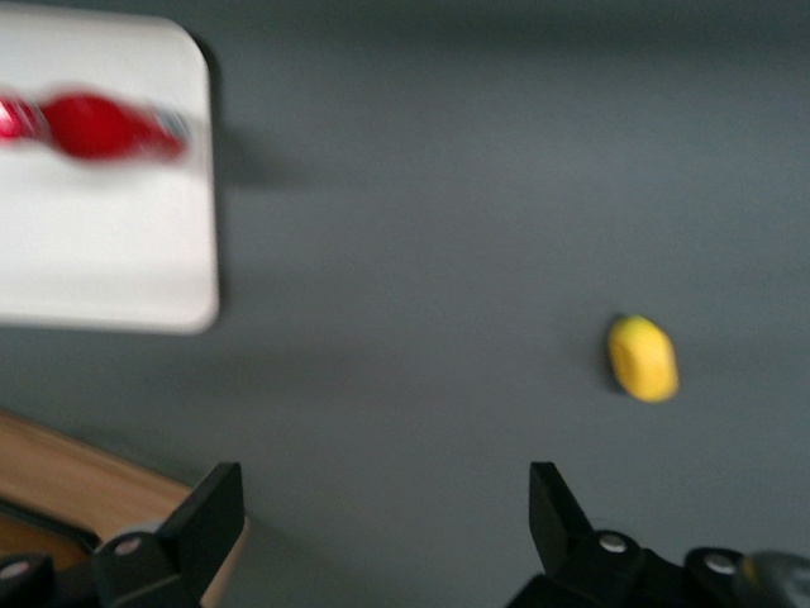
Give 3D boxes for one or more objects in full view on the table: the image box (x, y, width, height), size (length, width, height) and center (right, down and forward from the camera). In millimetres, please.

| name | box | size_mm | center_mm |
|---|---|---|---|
| yellow oval object | [608, 315, 70, 88] | [78, 49, 50] | [227, 50, 469] |

